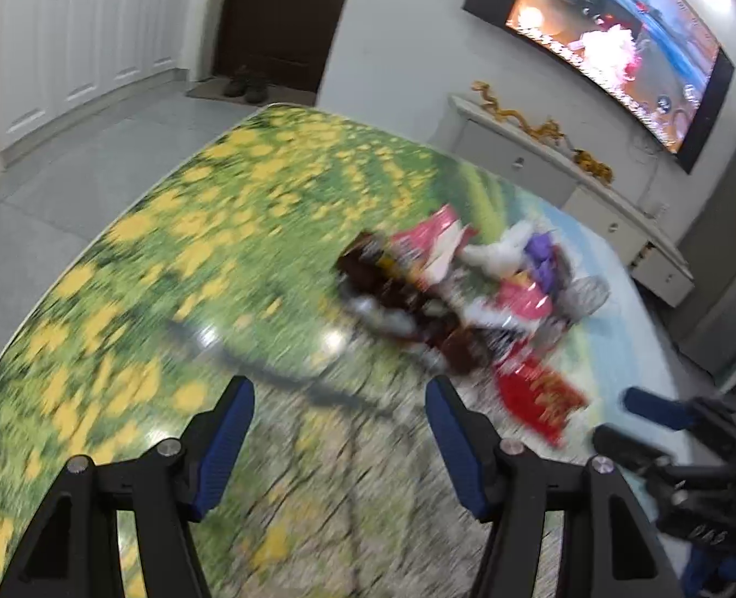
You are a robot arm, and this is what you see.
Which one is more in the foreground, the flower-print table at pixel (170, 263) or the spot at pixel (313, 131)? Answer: Going with the flower-print table at pixel (170, 263).
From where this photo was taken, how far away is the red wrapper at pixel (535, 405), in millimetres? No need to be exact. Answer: I'd estimate 175mm.
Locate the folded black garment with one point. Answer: No folded black garment in view, so I can't say.
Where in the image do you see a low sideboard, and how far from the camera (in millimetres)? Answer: (563, 182), 1224mm
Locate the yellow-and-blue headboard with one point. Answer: I can't spot any yellow-and-blue headboard.
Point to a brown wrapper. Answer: (400, 296)
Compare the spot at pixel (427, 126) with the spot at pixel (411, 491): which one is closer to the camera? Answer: The spot at pixel (411, 491) sits closer.
